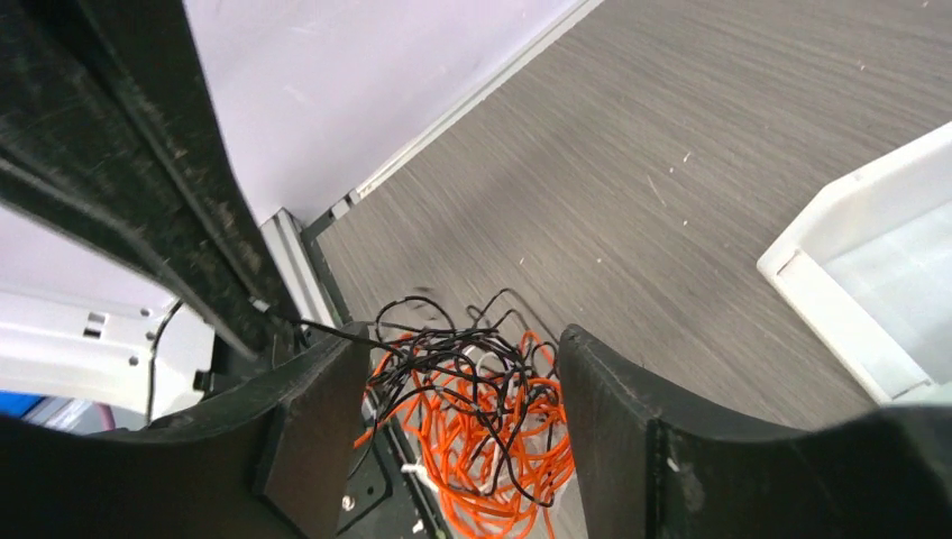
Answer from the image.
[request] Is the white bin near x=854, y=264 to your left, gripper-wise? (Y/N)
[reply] N
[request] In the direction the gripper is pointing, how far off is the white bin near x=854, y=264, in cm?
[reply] 12.6
